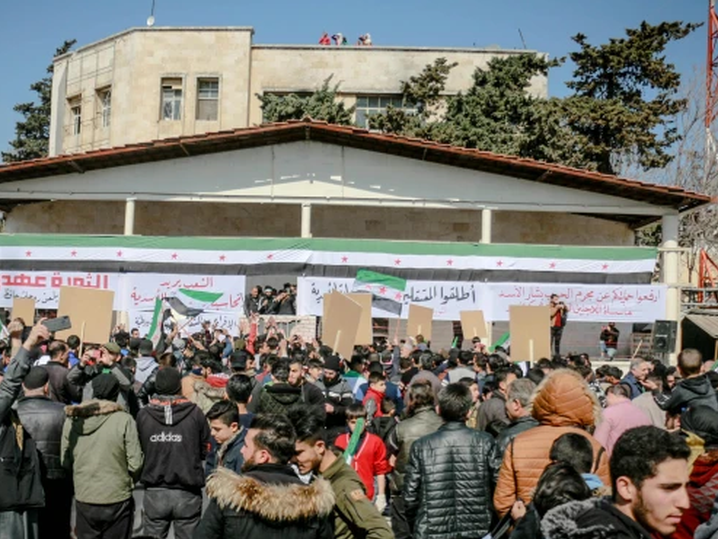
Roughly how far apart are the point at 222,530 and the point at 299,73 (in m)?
33.2

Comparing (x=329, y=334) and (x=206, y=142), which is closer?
(x=329, y=334)

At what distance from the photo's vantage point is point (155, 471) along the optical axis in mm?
5770

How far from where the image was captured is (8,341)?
506 inches

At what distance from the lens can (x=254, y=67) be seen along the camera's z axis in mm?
35117

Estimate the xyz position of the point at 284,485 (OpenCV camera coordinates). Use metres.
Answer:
(-0.31, 0.90, 3.39)

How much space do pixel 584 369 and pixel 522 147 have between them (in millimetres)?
20943

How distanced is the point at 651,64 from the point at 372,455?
28.9m

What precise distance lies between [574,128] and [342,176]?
12.6m

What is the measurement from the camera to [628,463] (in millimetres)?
3035

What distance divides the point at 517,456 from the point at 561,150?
88.6ft

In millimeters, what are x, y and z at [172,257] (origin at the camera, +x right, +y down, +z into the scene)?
(-4398, -295, 19150)

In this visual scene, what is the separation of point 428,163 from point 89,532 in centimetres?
1752

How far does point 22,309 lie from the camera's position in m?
14.7

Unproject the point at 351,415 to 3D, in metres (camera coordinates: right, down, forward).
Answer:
(-0.07, 1.27, 7.13)

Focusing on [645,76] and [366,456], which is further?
[645,76]

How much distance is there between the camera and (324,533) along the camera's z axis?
3459mm

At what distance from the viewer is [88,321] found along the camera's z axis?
12201 mm

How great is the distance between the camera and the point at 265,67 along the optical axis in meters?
35.2

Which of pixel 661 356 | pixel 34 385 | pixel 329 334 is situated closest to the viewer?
pixel 34 385

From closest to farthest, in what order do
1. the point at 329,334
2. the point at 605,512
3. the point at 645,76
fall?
the point at 605,512, the point at 329,334, the point at 645,76

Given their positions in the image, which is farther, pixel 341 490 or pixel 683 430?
pixel 683 430

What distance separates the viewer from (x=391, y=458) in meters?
7.53
